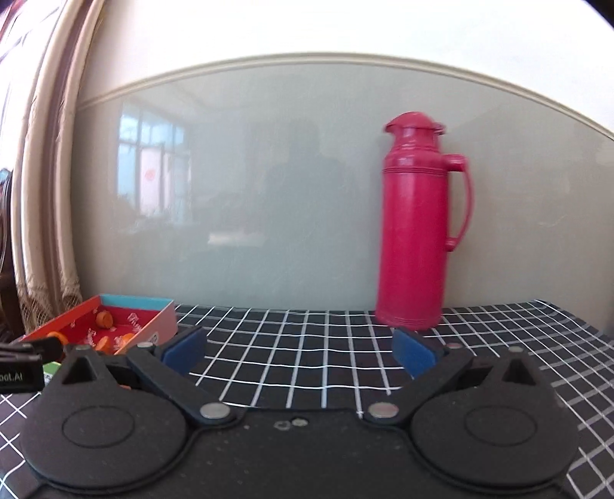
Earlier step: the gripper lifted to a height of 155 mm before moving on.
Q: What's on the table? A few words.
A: pink thermos, red box, small orange fruits
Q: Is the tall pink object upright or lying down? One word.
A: Upright
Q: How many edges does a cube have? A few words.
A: 12 edges
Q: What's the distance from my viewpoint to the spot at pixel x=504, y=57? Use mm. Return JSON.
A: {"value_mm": 448}
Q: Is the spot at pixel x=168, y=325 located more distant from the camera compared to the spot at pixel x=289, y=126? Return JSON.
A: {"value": false}
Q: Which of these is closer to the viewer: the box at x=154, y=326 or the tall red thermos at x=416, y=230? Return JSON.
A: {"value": "box"}
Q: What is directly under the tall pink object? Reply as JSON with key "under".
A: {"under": "black cloth with white grid lines"}
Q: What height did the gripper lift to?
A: 155 mm
